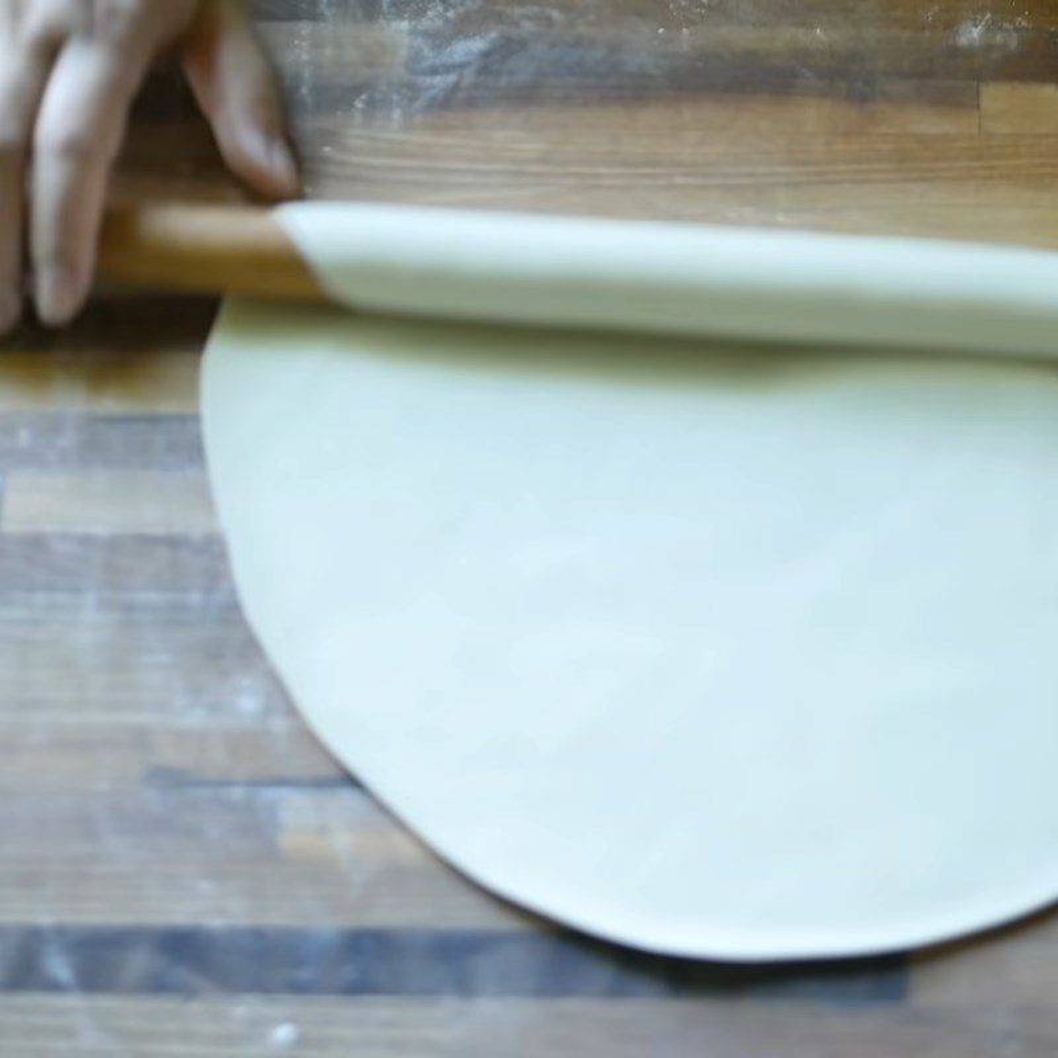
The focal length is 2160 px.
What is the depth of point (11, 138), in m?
0.595
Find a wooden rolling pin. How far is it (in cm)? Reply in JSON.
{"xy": [205, 253], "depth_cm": 61.0}
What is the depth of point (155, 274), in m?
0.617
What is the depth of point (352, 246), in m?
0.601
